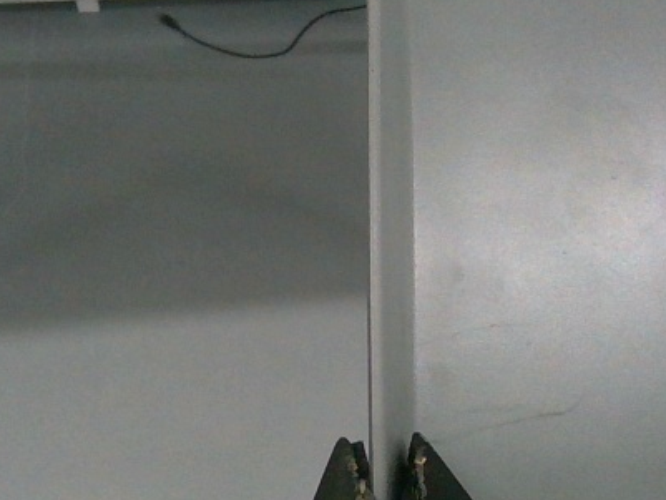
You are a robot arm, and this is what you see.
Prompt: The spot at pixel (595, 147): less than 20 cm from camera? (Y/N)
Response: Y

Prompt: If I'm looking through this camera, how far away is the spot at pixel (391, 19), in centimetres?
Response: Approximately 14.4 cm.

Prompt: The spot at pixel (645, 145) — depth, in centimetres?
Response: It's roughly 12.2 cm from the lens.

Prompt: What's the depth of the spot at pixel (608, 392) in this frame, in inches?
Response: 4.0 in or so.

